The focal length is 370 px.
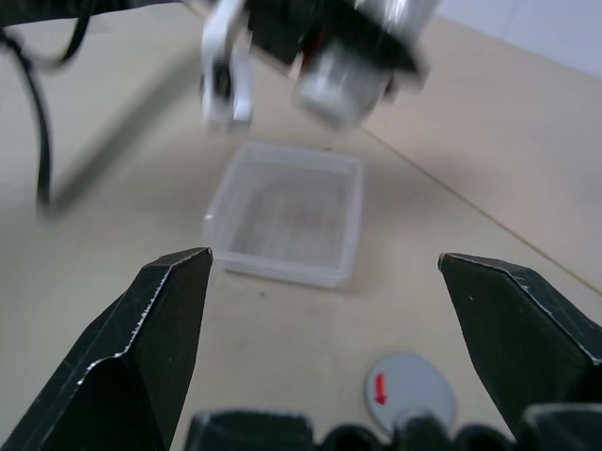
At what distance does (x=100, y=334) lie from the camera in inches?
2.38

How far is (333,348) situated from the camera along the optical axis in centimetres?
22.5

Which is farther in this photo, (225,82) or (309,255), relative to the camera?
(309,255)

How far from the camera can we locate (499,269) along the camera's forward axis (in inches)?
3.05

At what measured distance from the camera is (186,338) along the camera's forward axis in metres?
0.08

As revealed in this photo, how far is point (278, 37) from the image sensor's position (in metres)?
0.21

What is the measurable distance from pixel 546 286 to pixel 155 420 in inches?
3.00

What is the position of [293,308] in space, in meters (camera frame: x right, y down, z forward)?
(-0.003, 0.055, 0.242)

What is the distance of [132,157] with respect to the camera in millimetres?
338

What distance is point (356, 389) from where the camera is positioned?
8.22 inches

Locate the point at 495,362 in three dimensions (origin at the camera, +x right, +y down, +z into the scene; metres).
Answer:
(0.042, 0.029, 0.078)

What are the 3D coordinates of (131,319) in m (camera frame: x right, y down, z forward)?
(-0.028, 0.016, 0.062)

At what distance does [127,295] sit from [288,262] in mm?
195

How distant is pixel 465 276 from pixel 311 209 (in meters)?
0.22

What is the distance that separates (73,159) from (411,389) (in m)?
0.33

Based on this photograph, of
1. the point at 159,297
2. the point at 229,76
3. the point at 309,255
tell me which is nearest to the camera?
the point at 159,297

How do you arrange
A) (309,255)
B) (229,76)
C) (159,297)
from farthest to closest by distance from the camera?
(309,255), (229,76), (159,297)

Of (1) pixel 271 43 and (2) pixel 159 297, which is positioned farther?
(1) pixel 271 43

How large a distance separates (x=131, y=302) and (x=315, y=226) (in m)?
0.23

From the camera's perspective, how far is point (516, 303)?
0.233ft

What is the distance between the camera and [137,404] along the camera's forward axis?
0.06 metres

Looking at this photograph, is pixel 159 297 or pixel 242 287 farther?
pixel 242 287

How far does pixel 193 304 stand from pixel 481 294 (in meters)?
0.07
